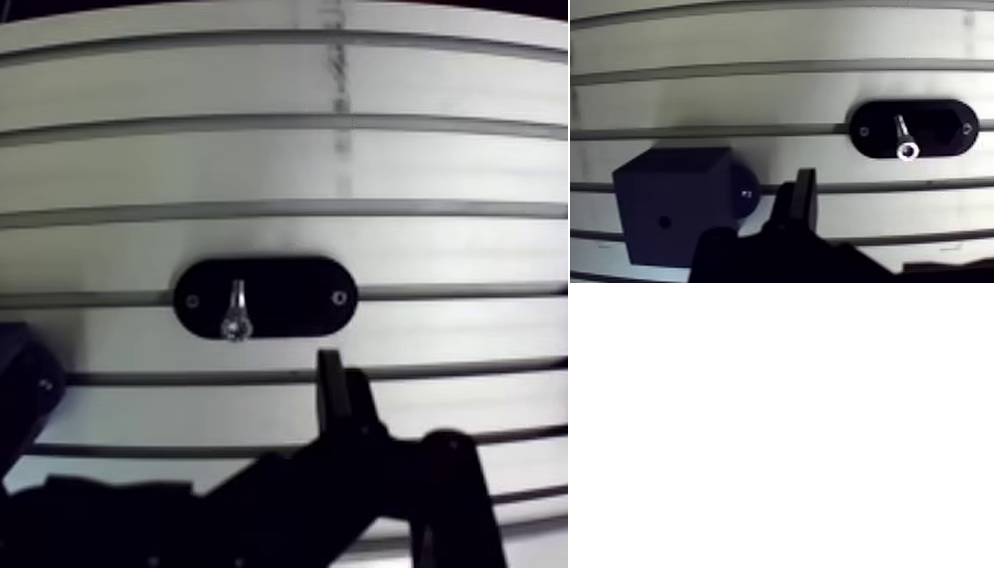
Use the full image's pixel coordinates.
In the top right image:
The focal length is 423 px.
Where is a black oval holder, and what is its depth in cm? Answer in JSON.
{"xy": [945, 128], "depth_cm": 31.1}
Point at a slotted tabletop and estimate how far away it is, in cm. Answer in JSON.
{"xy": [821, 23], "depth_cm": 31.7}
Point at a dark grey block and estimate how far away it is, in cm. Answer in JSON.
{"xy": [674, 206], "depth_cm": 27.0}
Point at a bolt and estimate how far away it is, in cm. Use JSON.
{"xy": [902, 136], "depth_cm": 29.1}
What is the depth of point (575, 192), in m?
0.34
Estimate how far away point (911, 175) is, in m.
0.34
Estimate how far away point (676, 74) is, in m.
0.33
